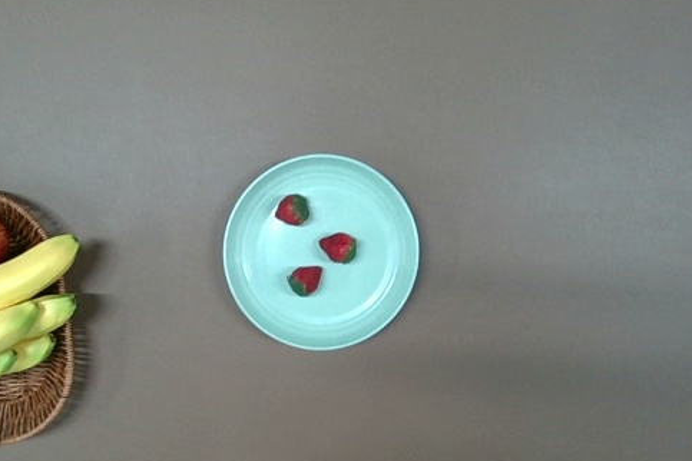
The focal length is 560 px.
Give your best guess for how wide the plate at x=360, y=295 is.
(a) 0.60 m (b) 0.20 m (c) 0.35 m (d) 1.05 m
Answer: (b)
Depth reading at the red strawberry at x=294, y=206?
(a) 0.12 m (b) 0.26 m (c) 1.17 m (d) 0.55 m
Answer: (d)
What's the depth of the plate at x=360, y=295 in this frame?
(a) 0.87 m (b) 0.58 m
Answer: (b)
